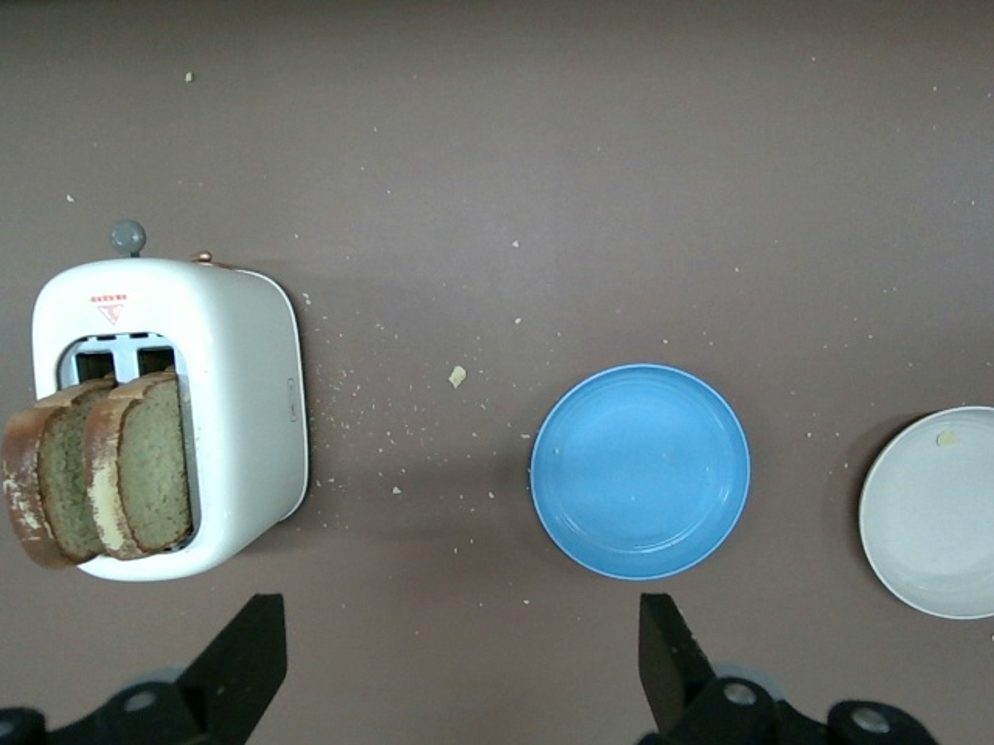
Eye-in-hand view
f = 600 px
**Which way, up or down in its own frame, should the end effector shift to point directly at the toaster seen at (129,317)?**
up

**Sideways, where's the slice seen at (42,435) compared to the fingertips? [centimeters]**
left 25 centimeters

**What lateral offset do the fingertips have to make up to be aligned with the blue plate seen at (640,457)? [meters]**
right 0.14 meters

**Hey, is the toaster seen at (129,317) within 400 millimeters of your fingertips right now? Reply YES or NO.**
YES

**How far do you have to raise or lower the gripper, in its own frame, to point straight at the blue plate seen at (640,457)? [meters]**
down 0.04 meters

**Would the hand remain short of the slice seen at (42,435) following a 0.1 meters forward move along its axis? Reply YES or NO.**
YES

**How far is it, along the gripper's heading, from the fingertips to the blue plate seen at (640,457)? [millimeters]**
391 millimeters

